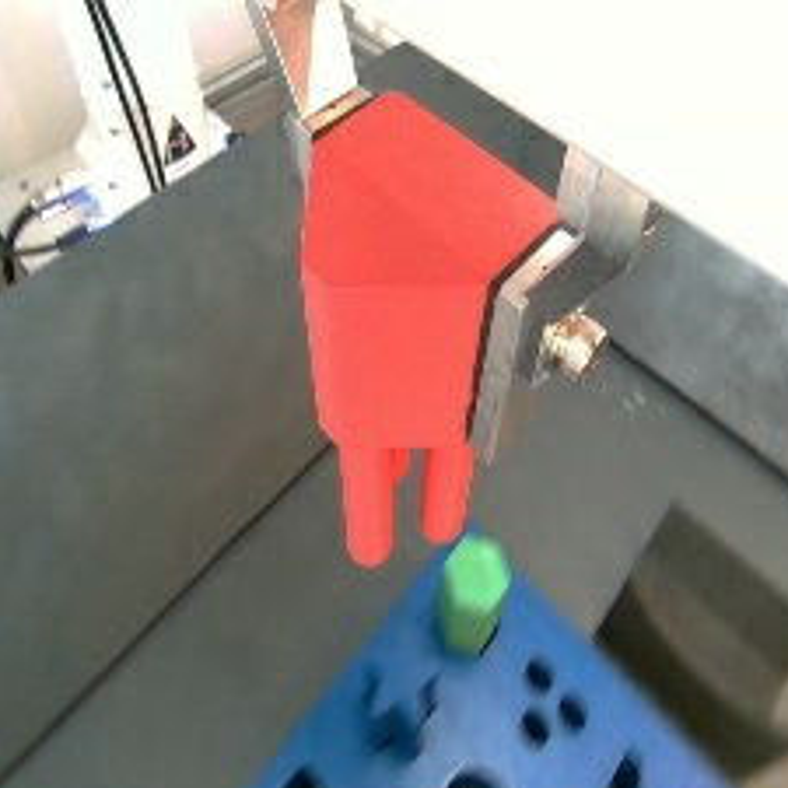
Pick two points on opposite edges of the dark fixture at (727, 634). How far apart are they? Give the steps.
Physical size: about 11.0 cm
Opposite edges: (666, 705), (770, 586)
Size in pixels = sqrt((770 - 666)^2 + (705 - 586)^2) = 158 px
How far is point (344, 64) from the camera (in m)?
0.14
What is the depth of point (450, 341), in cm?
11.7
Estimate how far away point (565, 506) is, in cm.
48.5
